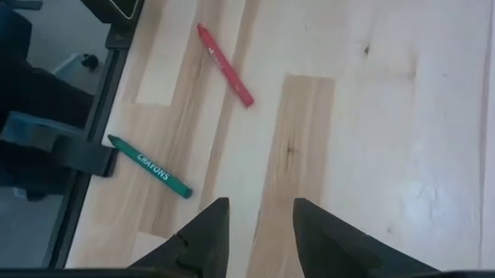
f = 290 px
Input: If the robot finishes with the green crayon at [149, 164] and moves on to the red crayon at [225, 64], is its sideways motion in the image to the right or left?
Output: Right
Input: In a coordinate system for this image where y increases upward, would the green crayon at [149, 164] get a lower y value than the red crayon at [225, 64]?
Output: Yes
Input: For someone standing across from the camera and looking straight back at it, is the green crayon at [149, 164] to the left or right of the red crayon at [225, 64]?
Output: Right
